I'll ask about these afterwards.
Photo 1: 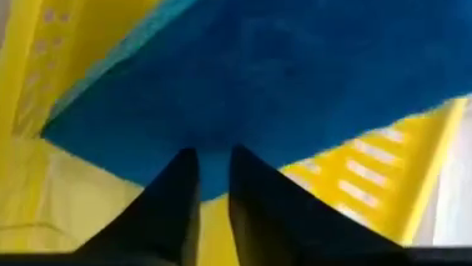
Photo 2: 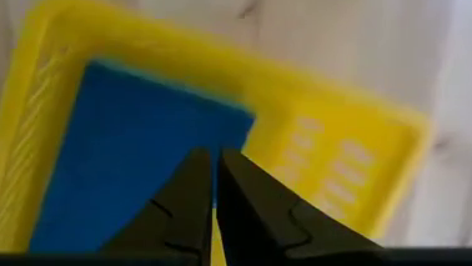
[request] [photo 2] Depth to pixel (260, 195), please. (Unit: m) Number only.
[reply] 0.078
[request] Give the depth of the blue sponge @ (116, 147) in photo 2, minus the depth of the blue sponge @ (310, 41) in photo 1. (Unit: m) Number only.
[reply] 0.048
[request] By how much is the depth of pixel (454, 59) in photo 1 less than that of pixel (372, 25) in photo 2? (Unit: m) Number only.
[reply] 0.085
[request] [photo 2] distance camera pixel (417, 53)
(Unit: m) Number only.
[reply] 0.192
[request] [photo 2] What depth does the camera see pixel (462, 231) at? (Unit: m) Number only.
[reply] 0.249
